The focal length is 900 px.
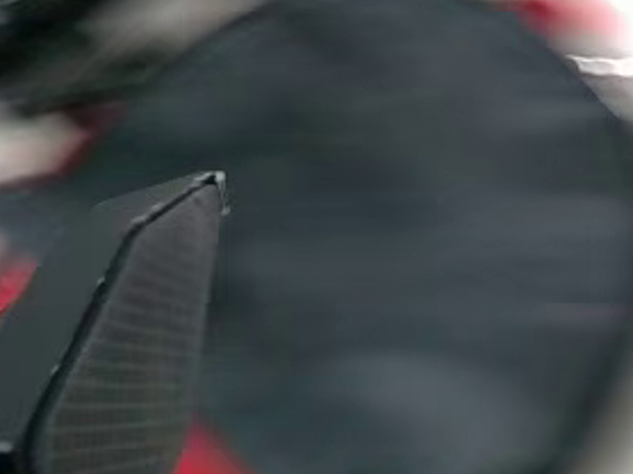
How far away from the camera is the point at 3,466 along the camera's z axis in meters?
0.063

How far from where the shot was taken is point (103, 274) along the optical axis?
76 millimetres

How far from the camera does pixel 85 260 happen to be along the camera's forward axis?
78mm

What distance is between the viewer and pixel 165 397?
3.45 inches

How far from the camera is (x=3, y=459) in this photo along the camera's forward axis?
6.2 centimetres

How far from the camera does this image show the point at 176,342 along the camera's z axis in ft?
0.298

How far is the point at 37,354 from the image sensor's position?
6.9 centimetres

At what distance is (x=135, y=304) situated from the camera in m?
0.079
